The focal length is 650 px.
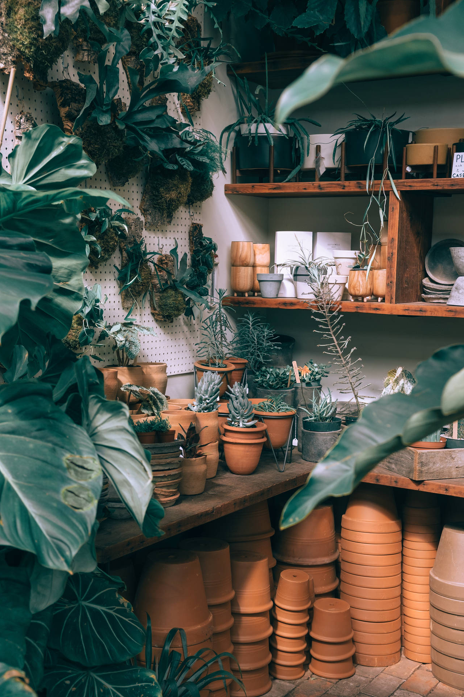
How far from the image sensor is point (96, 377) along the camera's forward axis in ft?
4.18

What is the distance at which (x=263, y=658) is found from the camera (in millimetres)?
2299

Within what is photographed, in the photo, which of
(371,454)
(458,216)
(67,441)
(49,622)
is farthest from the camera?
(458,216)

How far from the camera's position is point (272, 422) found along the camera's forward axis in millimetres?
2389

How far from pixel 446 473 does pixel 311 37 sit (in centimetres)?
188

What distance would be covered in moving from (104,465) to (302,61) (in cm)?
218

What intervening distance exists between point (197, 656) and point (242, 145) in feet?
6.63

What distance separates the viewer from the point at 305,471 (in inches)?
93.4

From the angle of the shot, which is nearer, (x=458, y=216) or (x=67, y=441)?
(x=67, y=441)

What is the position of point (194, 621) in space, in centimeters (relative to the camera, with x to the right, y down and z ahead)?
(-11, 80, 190)

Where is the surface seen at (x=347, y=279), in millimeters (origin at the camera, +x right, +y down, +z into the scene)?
(483, -288, 2709)

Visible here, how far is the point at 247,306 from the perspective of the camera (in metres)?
2.88

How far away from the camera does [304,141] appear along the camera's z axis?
2807 millimetres

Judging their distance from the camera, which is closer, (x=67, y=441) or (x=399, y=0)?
(x=67, y=441)

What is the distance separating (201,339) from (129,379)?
0.64m

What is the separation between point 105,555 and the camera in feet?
5.27

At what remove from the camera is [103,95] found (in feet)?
6.46

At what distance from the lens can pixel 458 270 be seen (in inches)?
96.5

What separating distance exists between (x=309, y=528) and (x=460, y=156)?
60.0 inches

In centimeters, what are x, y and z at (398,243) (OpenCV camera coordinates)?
(64, -41, 250)

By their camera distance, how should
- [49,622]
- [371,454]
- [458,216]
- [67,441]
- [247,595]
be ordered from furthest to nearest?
[458,216]
[247,595]
[49,622]
[67,441]
[371,454]

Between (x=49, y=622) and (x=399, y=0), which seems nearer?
(x=49, y=622)

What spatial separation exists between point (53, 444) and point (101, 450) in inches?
4.4
